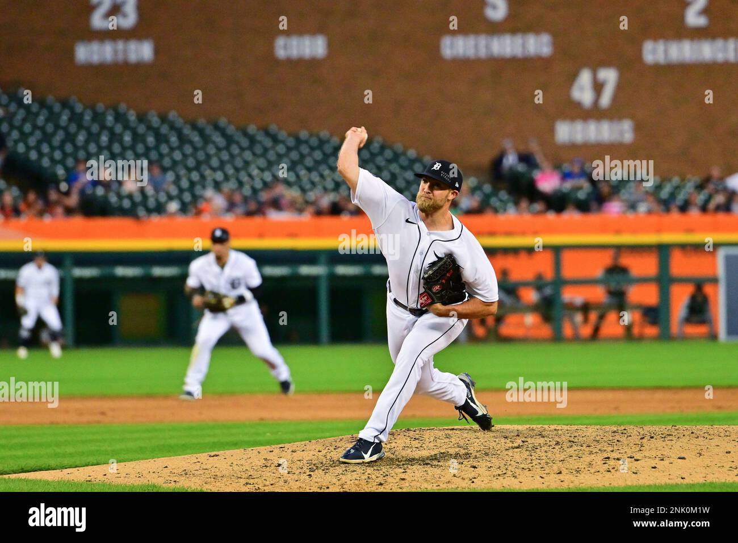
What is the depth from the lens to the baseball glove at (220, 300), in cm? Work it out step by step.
Opposite edges: (204, 297), (233, 306)
Real span parallel to the image plane ≈ 33.3 cm
Span in the image = √((233 − 204)² + (306 − 297)²) = 30 px
Focal length ≈ 1100 px
Depth = focal length × real span / span in the image = 1100 × 33.3 / 30 = 1221.0 cm
